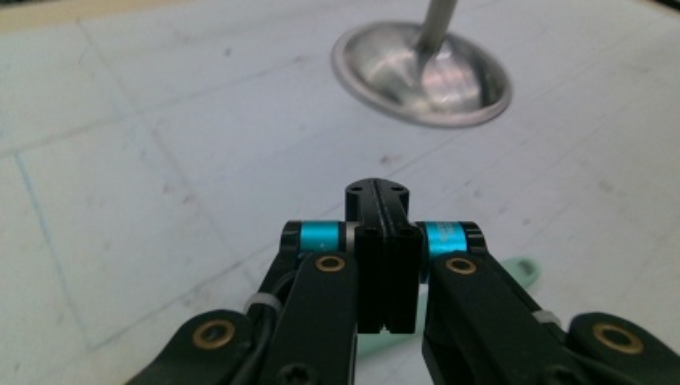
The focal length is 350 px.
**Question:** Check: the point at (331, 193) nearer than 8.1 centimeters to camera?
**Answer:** no

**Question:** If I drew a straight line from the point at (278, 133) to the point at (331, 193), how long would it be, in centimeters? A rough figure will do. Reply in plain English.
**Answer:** Close to 6 centimeters.

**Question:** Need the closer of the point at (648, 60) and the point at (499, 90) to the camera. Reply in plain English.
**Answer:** Closer: the point at (499, 90)

